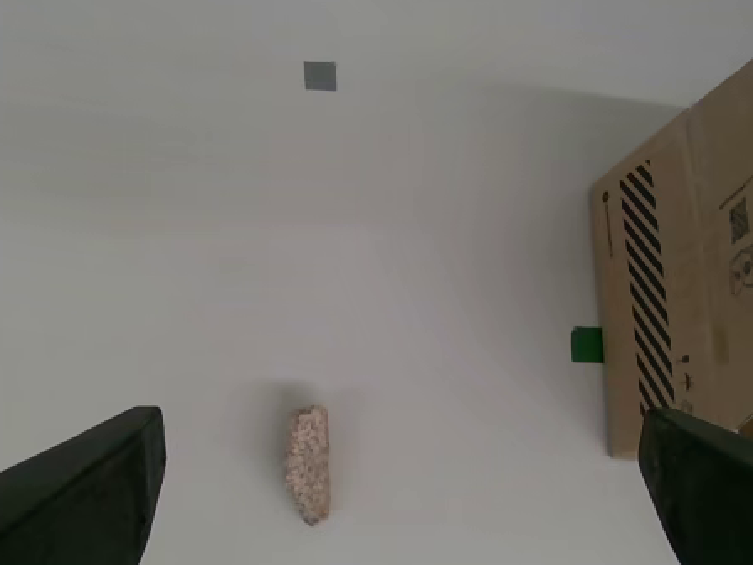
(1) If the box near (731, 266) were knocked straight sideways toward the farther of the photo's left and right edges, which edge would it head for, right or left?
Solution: left
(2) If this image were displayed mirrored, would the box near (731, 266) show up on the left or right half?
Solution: left
